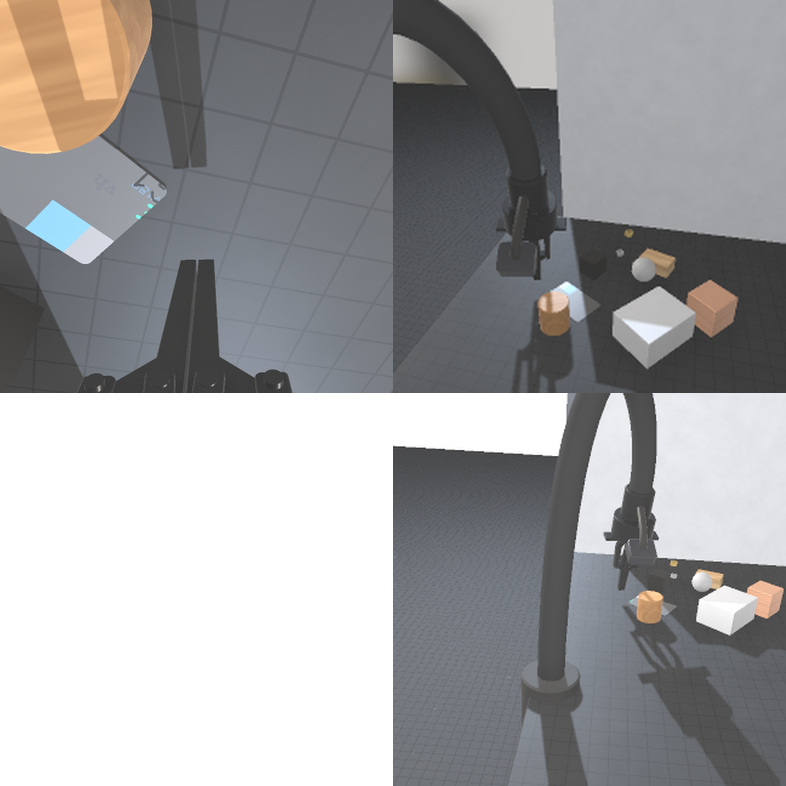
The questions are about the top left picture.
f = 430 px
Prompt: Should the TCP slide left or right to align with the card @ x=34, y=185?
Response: left

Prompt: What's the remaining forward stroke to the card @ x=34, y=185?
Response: 16 millimetres

